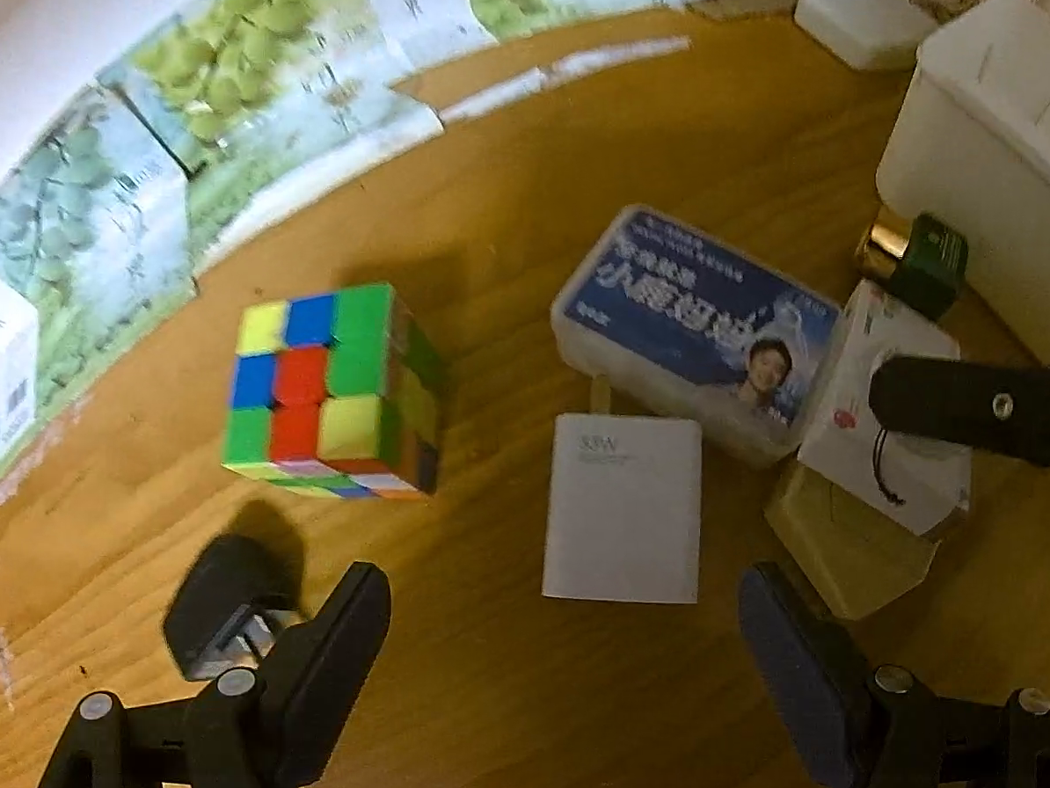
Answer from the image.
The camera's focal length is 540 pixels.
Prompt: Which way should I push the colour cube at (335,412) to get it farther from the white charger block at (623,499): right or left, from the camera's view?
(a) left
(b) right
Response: a

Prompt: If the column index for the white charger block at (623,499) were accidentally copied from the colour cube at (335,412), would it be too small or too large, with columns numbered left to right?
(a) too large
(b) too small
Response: b

